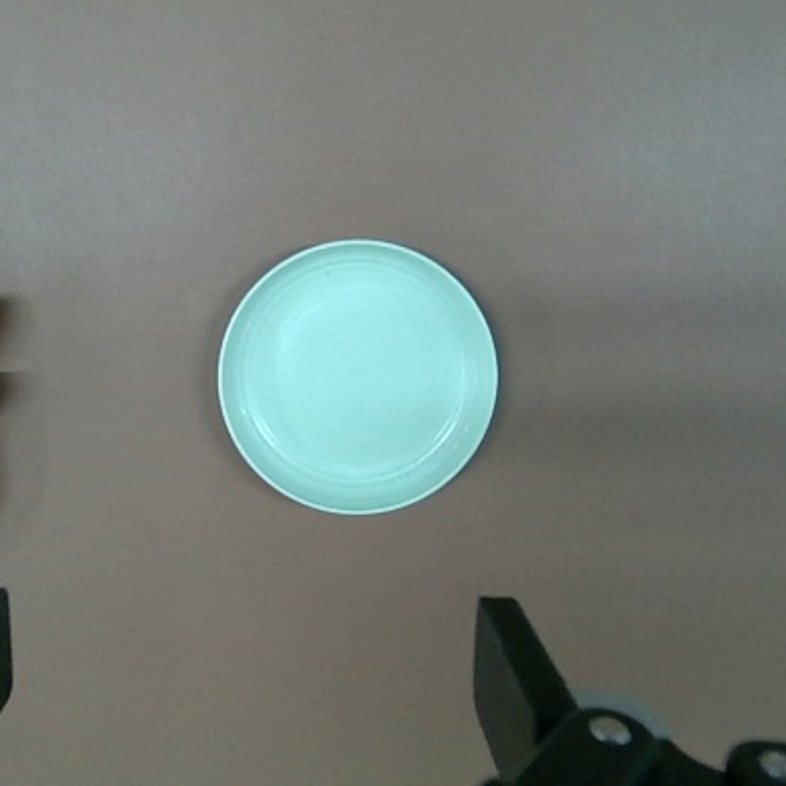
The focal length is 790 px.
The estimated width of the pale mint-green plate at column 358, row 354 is one hundred ninety-eight millimetres.
